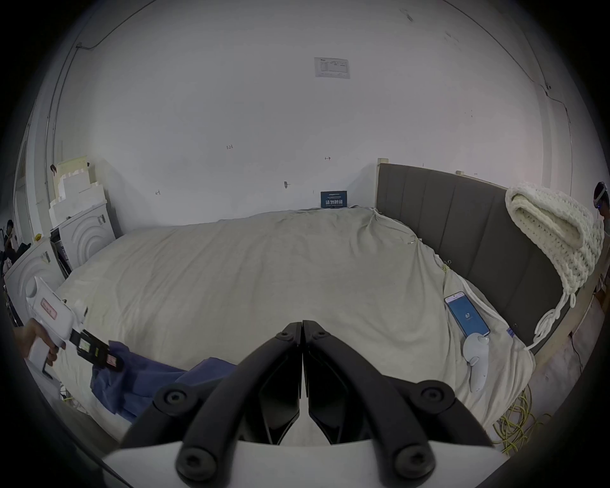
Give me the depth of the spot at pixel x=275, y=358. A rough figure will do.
The photo places the spot at pixel x=275, y=358 at a depth of 7 cm.
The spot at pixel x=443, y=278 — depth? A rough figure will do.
The camera sees the spot at pixel x=443, y=278 at a depth of 42 cm.
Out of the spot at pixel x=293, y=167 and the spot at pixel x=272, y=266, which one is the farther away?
Of the spot at pixel x=293, y=167 and the spot at pixel x=272, y=266, the more remote from the camera is the spot at pixel x=293, y=167.
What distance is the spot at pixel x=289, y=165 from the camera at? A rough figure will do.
From where the picture was taken, the spot at pixel x=289, y=165 is about 105 cm away.
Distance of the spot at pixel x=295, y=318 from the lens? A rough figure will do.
The camera is separated from the spot at pixel x=295, y=318 by 39 cm.
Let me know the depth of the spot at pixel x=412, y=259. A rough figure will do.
In this image, the depth of the spot at pixel x=412, y=259 is roughly 53 cm.
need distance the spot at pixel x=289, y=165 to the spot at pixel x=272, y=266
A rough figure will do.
A straight line from the spot at pixel x=289, y=165 to the spot at pixel x=272, y=266 would be 74 cm long.
